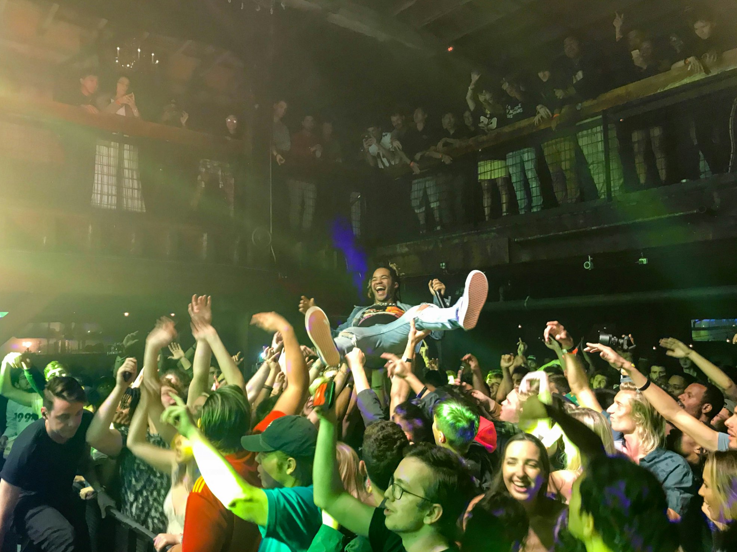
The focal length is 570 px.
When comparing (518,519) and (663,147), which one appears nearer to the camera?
(518,519)

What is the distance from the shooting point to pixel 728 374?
155 inches

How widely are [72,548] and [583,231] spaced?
520 centimetres

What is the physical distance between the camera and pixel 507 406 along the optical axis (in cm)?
302

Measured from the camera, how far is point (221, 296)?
761cm

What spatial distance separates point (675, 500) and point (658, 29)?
673 cm

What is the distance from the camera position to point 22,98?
21.5 ft

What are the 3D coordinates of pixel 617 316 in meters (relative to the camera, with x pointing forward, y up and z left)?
(7.28, -0.51, -3.15)

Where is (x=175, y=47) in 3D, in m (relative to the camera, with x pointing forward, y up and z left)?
(9.21, 3.68, 3.11)

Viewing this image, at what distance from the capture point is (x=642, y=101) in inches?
228

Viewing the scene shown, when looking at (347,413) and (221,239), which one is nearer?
(347,413)

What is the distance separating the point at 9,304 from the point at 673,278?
7630mm

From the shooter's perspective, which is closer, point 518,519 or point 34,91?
point 518,519

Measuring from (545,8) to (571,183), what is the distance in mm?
2829

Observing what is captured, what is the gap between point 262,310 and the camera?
7807 millimetres

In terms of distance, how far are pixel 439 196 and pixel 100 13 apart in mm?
5099

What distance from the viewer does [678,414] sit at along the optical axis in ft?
7.38

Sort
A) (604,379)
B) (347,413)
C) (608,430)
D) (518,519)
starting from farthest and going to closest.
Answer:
(604,379) → (347,413) → (608,430) → (518,519)

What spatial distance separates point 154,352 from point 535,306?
5300 mm

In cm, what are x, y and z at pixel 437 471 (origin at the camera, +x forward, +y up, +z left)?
(163, -56, -20)

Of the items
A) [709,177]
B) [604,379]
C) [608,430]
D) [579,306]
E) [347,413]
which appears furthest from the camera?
[579,306]

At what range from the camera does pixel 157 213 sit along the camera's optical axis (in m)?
7.47

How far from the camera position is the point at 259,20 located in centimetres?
789
